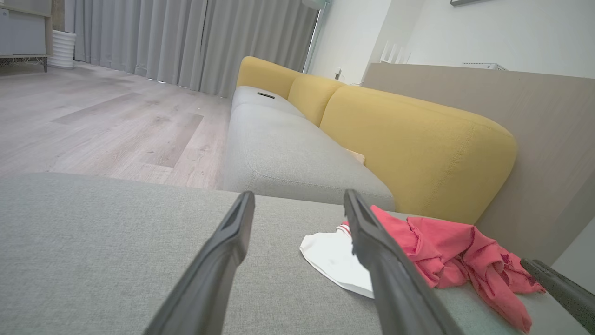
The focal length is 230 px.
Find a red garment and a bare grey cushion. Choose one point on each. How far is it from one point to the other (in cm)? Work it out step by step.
Red garment: pixel (455, 256), depth ≈ 35.1 cm
Bare grey cushion: pixel (286, 161), depth ≈ 70.5 cm
Offset across the image ≈ 33.5 cm
Depth offset = 70.5 - 35.1 = 35.4 cm
Distance = √(offset across the image² + depth offset²) = √(33.5² + 35.4²) = 48.7 cm
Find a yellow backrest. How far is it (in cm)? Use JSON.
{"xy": [439, 151], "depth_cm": 73.6}
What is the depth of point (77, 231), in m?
0.24
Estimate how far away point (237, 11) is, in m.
3.02
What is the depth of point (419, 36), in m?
1.66
